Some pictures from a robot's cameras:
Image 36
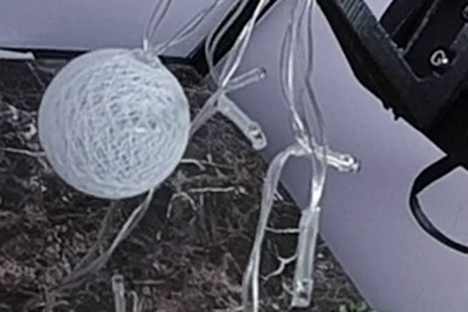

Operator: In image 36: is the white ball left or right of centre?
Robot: left
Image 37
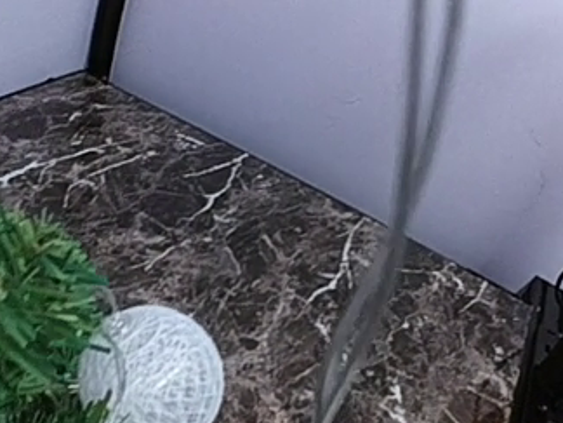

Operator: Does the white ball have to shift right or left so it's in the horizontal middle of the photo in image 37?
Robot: right
